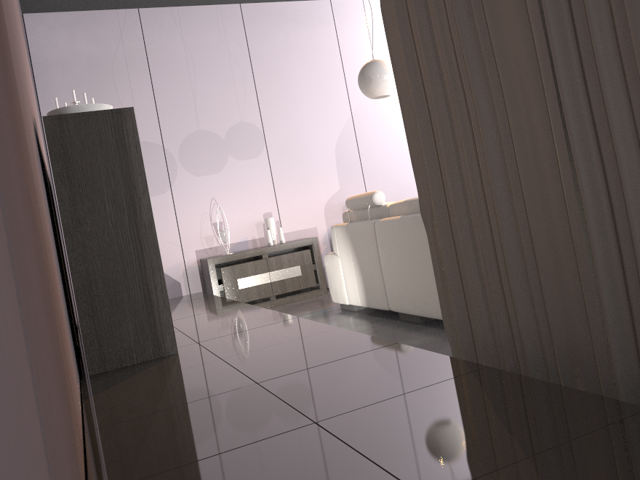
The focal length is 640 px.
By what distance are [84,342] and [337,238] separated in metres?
2.42

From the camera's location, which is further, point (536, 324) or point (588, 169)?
point (536, 324)

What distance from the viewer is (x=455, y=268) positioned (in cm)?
207

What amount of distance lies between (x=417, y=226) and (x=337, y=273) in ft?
4.46

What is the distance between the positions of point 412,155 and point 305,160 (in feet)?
14.8

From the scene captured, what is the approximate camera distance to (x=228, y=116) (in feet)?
20.8

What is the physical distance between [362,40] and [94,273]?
195 inches

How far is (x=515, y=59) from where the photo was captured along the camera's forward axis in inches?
63.1

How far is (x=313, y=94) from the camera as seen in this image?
665 cm

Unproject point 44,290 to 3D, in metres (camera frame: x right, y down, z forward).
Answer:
(-0.49, 0.09, 1.16)

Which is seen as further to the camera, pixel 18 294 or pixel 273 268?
pixel 273 268

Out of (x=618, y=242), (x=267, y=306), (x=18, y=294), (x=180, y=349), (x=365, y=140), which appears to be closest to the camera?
(x=18, y=294)

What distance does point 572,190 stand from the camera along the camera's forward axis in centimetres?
150

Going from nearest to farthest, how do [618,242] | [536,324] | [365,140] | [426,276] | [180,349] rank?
[618,242] < [536,324] < [180,349] < [426,276] < [365,140]

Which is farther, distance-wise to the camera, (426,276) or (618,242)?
(426,276)

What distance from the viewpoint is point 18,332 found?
1.97 feet

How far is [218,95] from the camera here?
6296mm

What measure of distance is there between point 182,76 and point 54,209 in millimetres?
2543

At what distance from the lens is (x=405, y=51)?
6.74 ft

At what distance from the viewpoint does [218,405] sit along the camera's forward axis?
6.08 feet

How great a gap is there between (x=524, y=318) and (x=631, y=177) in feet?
1.84

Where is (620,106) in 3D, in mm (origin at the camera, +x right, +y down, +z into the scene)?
(644, -285, 1344)

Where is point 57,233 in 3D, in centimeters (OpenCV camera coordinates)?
(-143, -4, 356)
